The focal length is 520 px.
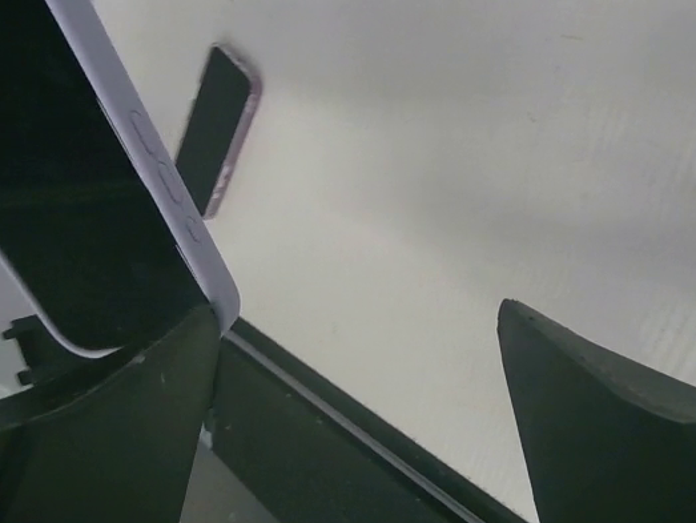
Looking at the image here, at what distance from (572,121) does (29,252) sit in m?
0.24

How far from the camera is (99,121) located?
12.5cm

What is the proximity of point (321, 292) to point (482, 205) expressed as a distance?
15.6 cm

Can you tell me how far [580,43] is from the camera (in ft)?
0.80

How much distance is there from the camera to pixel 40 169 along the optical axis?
13.8 cm

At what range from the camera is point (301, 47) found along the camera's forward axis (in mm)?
381

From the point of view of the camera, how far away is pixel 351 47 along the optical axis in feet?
1.14

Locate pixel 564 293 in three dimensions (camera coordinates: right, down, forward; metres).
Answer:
(0.113, 0.017, 0.267)

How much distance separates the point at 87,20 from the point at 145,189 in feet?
0.13

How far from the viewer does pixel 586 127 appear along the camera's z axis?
0.816ft

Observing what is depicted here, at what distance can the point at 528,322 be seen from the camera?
12.3 cm

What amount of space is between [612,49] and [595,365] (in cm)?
20.0

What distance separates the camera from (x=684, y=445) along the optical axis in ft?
0.21

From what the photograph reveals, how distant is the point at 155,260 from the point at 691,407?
0.13 m

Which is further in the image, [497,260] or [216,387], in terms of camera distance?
[216,387]

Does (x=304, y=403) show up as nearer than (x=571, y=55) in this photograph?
No

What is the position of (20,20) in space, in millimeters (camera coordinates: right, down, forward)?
(-74, -54, 117)

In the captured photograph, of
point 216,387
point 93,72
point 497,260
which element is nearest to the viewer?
point 93,72

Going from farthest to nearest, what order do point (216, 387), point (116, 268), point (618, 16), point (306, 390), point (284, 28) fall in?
1. point (216, 387)
2. point (306, 390)
3. point (284, 28)
4. point (618, 16)
5. point (116, 268)

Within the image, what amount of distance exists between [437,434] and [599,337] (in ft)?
0.43

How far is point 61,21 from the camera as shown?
114mm

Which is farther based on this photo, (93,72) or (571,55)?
(571,55)

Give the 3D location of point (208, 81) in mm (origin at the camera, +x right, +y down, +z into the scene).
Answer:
(-122, -157, 454)
